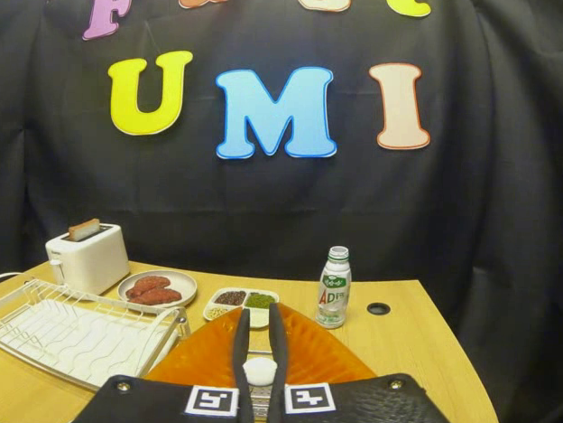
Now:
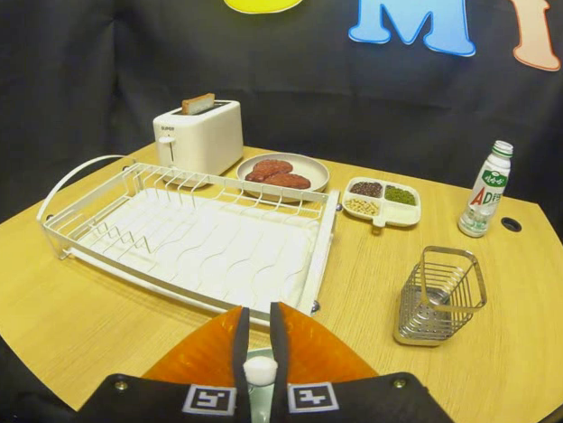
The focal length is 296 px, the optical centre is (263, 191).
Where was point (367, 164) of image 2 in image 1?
[239, 273]
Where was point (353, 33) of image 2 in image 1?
[220, 151]
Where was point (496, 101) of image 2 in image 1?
[361, 194]
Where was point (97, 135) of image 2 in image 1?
[11, 242]
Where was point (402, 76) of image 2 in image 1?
[268, 187]
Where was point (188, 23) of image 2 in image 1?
[83, 141]
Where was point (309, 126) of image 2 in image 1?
[187, 239]
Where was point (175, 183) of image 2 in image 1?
[65, 296]
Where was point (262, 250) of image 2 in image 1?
[124, 356]
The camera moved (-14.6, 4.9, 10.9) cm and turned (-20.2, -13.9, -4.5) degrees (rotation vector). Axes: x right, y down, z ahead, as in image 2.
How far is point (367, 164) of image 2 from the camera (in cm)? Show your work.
Match in image 1: (239, 273)
Lens distortion: too large to triangulate
Estimated depth ≈ 82.2 cm
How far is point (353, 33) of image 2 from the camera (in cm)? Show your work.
Match in image 1: (220, 151)
Lens distortion: too large to triangulate
Estimated depth ≈ 65.2 cm
